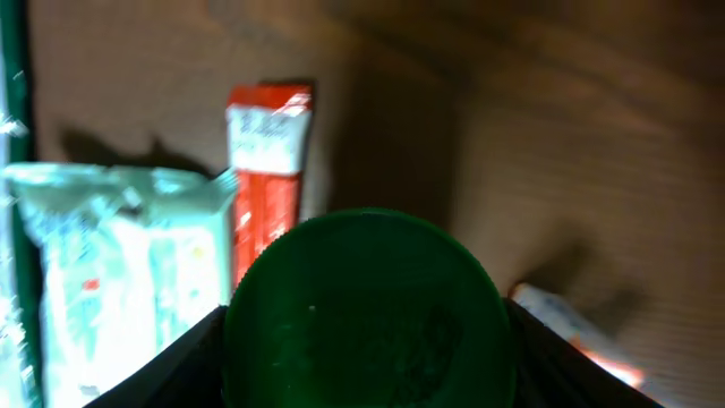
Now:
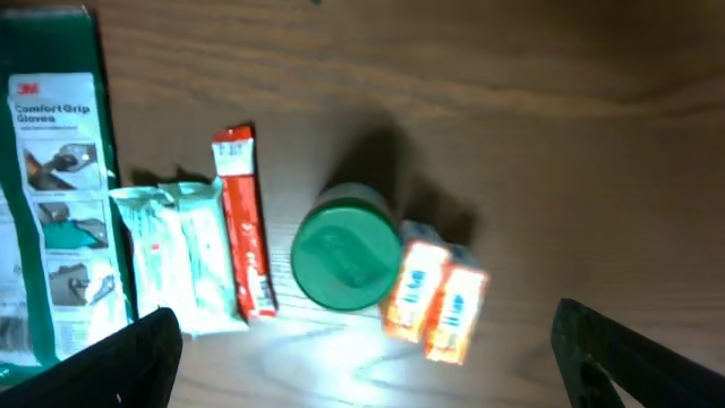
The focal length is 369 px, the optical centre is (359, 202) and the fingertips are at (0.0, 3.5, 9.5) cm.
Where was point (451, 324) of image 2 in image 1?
out of view
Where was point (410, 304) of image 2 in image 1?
out of view
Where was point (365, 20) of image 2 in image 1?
out of view
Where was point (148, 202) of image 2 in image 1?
[89, 200]
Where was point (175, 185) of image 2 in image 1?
[145, 173]
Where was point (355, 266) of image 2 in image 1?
out of view
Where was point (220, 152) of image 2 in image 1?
[242, 125]
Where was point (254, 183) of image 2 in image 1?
[297, 190]
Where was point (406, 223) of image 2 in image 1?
[523, 291]
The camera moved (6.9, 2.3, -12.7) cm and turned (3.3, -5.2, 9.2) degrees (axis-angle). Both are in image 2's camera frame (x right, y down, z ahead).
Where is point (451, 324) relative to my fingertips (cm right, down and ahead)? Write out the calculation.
Match in image 1: out of view, so can't triangulate
Depth ≈ 25.5 cm
Right of the camera = (x - centre x) · depth / focal length = (451 - 359) · 25.5 / 369 = 6.4 cm
Down from the camera = (y - centre y) · depth / focal length = (324 - 202) · 25.5 / 369 = 8.4 cm
Offset = (right, down, depth) - fingertips = (6.4, 8.4, 25.5) - (0.0, 3.5, 9.5) = (6.4, 4.9, 16.0) cm
Between the fingers? no
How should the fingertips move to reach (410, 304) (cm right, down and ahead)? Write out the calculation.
Match in image 1: out of view, so can't triangulate
Depth ≈ 25.2 cm
Right of the camera = (x - centre x) · depth / focal length = (410 - 359) · 25.2 / 369 = 3.5 cm
Down from the camera = (y - centre y) · depth / focal length = (304 - 202) · 25.2 / 369 = 7.0 cm
Offset = (right, down, depth) - fingertips = (3.5, 7.0, 25.2) - (0.0, 3.5, 9.5) = (3.5, 3.5, 15.7) cm
Between the fingers? no
